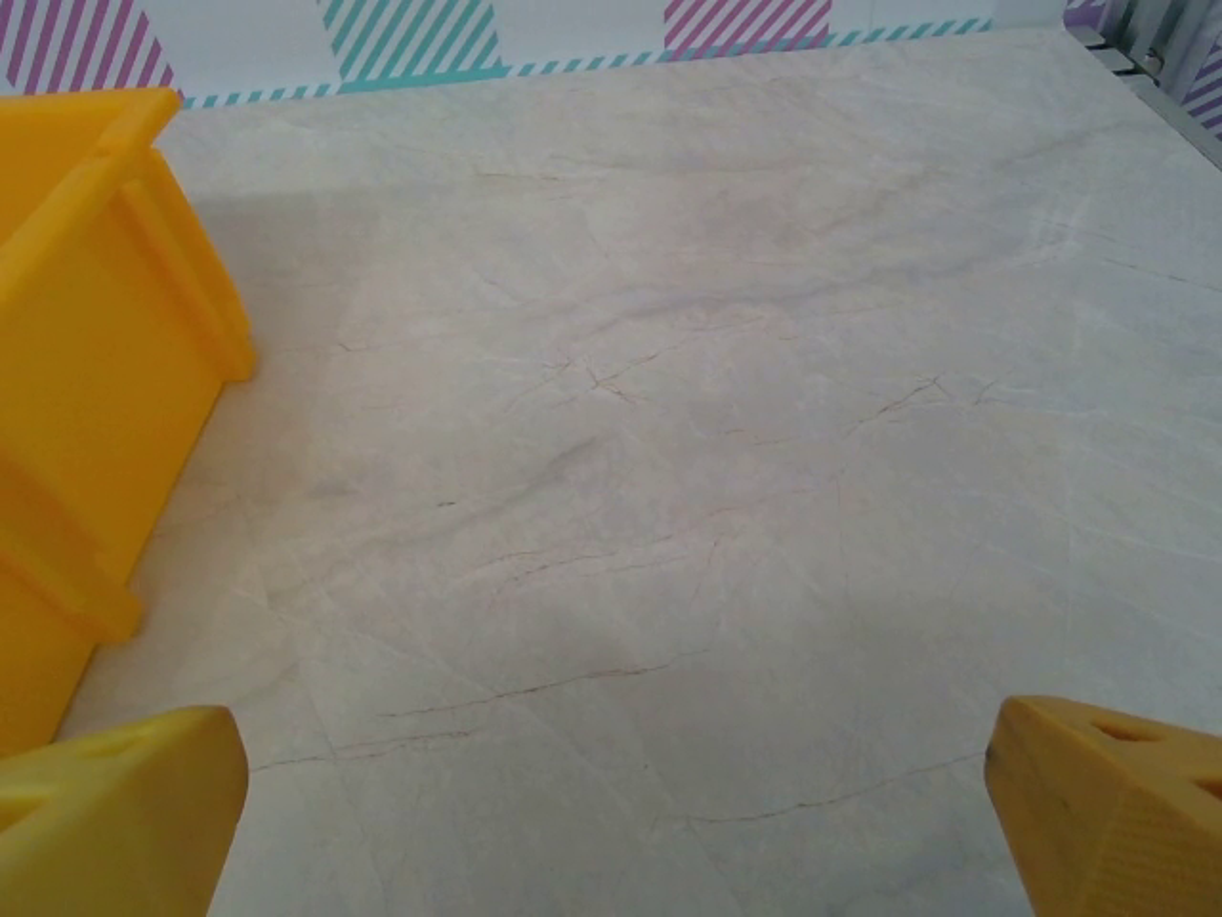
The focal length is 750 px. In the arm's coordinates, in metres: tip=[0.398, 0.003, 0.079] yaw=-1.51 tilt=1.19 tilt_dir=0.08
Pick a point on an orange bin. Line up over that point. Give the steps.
Orange bin: at (125, 333)
Where the gripper would land: (633, 877)
Gap right in the picture ≈ -0.121 m
Gap up in the picture ≈ 0.111 m
Picture right, in the arm's axes = (cos(yaw), sin(yaw)) = (cos(-1.51), sin(-1.51)) = (0.061, -0.998)
Picture up, in the arm's axes = (-sin(yaw), cos(yaw)) = (0.998, 0.061)
Move = gap right * picture right + gap up * picture up = -0.121 * (0.061, -0.998) + 0.111 * (0.998, 0.061) = (0.103, 0.128) m
New position = tip + move = (0.398, 0.003) + (0.103, 0.128) = (0.501, 0.131) m
Length of the move = sqrt(0.103^2 + 0.128^2) = 0.164 m
Lined up before the move (within 0.02 m)? 0.164 >= 0.02, so no
